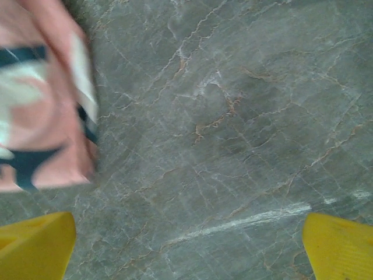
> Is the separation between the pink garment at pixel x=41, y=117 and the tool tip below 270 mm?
yes
